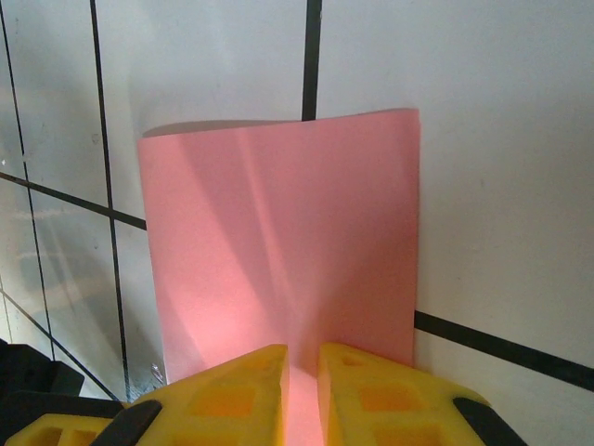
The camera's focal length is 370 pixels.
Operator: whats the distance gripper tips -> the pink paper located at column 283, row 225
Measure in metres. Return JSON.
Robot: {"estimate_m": 0.035}
